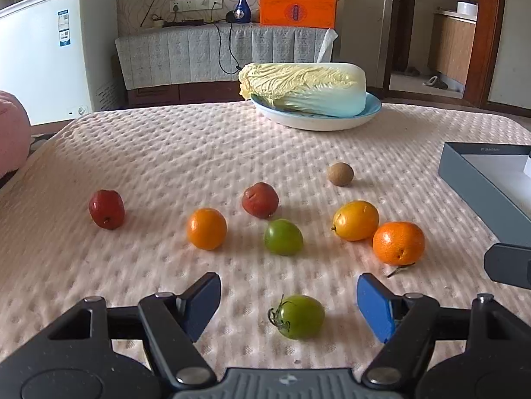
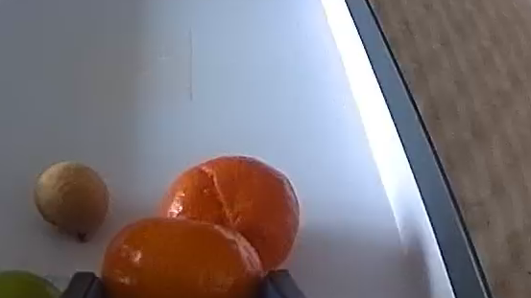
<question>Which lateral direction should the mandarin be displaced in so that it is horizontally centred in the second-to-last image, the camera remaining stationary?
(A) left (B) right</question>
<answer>A</answer>
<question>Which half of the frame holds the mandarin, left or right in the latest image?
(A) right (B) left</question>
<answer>B</answer>
